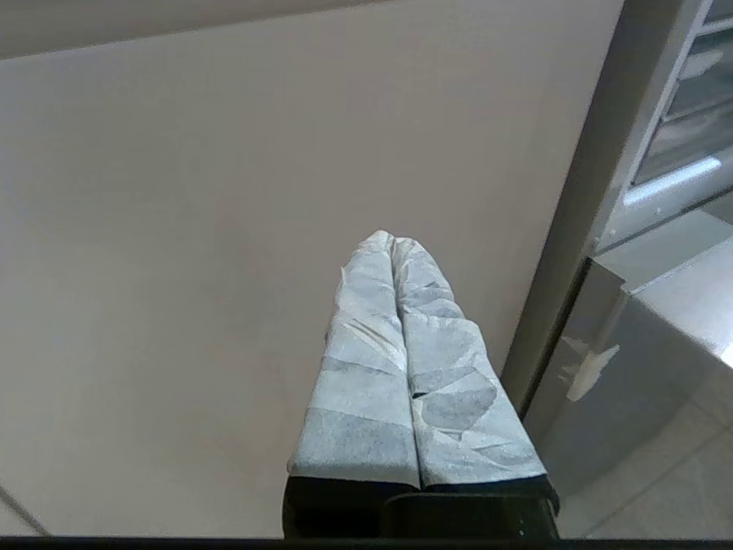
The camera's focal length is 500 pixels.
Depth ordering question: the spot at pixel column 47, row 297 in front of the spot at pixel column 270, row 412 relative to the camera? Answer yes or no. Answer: Yes.
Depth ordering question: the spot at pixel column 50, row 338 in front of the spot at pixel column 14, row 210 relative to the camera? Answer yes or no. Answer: No.
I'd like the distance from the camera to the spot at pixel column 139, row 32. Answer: The depth is 24.7 cm.
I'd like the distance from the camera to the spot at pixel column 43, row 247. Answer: 27.8 cm.
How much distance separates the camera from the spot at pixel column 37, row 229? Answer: It's roughly 27.2 cm from the lens.
